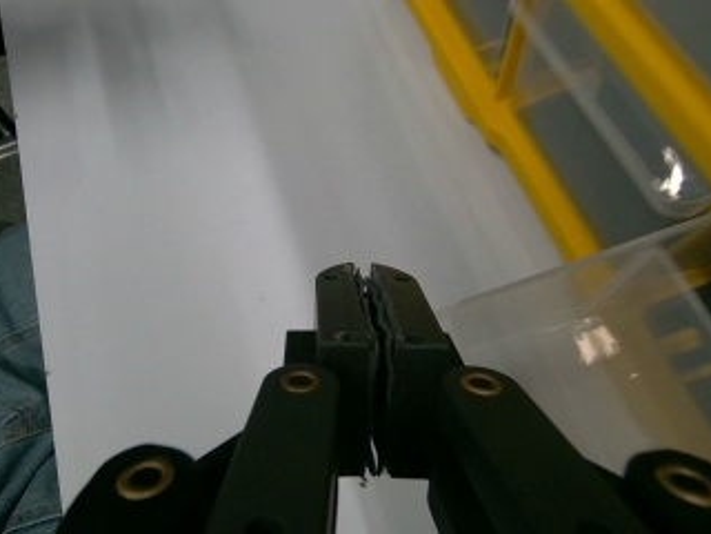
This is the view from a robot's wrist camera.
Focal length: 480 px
<question>Determine whether the spot at pixel x=223, y=134 is positioned farther from the camera than the spot at pixel x=521, y=152.</question>
<answer>Yes</answer>
<question>In this picture, how far from the camera is the spot at pixel x=669, y=132?</question>
<answer>Approximately 0.164 metres</answer>
<question>I need to know which of the spot at pixel x=234, y=281 and the spot at pixel x=392, y=499 is farther from the camera.</question>
<answer>The spot at pixel x=234, y=281</answer>
<question>The spot at pixel x=103, y=337 or the spot at pixel x=589, y=181: which one is nearer the camera?</question>
<answer>The spot at pixel x=589, y=181</answer>
<question>The spot at pixel x=103, y=337 and the spot at pixel x=589, y=181: distance?</question>
<answer>Approximately 0.263 metres</answer>
<question>Find the distance between the spot at pixel x=223, y=134 and the spot at pixel x=521, y=152.</question>
<answer>Approximately 0.182 metres</answer>
